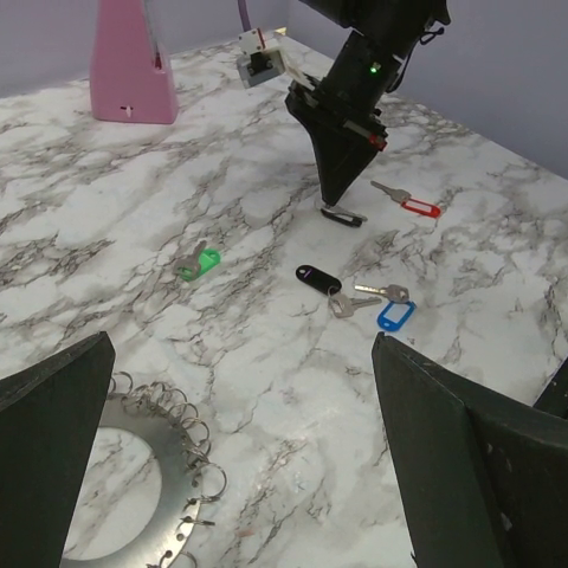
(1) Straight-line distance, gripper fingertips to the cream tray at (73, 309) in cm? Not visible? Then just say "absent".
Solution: absent
(2) Tell me whether the black-tagged key at (343, 215) is left or right of the end effector. Not visible? Then just say "absent".
Solution: For alignment with the black-tagged key at (343, 215), the direction of travel is right.
